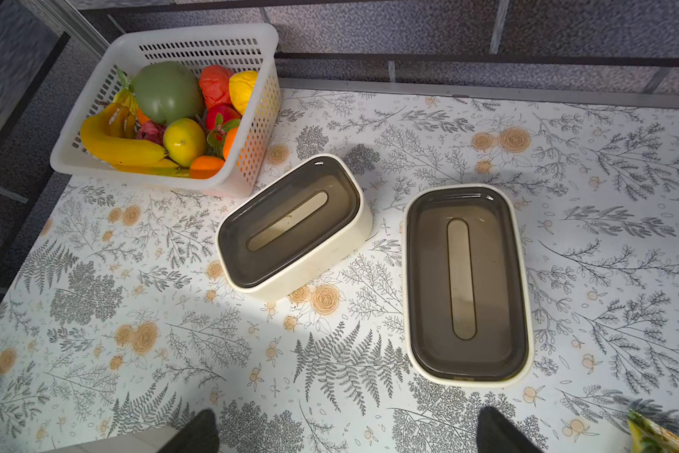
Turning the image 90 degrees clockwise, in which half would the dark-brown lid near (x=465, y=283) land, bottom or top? bottom
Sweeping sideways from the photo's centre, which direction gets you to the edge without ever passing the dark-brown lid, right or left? left
